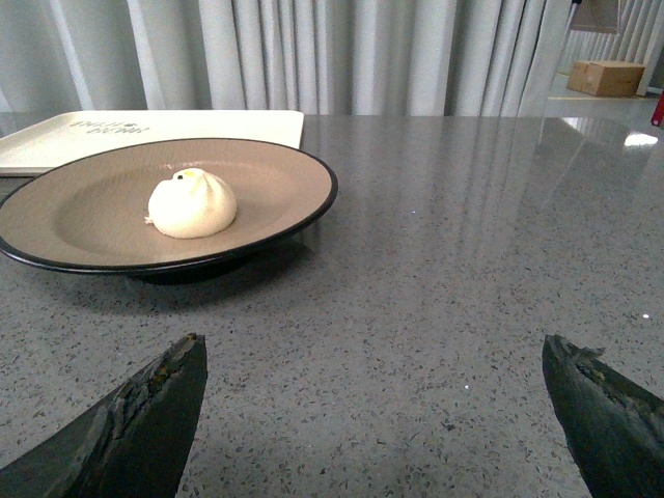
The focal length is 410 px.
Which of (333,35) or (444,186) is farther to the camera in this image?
(333,35)

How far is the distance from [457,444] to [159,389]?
13.6 cm

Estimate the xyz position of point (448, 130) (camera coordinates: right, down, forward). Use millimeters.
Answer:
(182, -193, 644)

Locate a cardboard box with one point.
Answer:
(607,76)

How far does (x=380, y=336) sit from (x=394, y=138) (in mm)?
431

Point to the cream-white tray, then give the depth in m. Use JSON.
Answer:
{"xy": [62, 140], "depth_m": 0.557}

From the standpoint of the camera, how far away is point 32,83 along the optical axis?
720 mm

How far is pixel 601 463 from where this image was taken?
0.080m

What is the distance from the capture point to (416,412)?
0.605 feet

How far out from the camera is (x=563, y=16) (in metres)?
0.629

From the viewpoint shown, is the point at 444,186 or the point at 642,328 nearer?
the point at 642,328

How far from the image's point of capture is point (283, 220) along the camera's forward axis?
26.9 cm

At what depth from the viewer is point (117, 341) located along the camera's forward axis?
223 mm

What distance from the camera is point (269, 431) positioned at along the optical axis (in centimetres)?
17.5

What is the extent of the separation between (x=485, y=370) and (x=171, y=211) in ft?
0.681

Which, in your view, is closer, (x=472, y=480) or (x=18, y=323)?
(x=472, y=480)

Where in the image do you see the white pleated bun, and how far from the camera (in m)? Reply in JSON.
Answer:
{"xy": [192, 203], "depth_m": 0.265}

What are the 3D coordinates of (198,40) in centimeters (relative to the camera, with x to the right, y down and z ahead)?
(-22.1, -35.3, 67.9)

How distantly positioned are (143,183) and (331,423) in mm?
272

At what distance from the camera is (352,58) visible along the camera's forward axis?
68.3 centimetres
